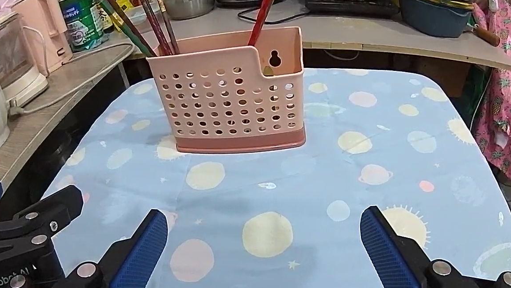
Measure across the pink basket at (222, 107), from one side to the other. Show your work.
Actual size ≈ 16.1 cm
Edge pixels: (223, 33), (235, 152)
Apparent size = √((235 − 223)² + (152 − 33)²) = 120 px
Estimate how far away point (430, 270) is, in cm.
6.8
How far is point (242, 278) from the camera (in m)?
0.24
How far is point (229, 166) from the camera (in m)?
0.35
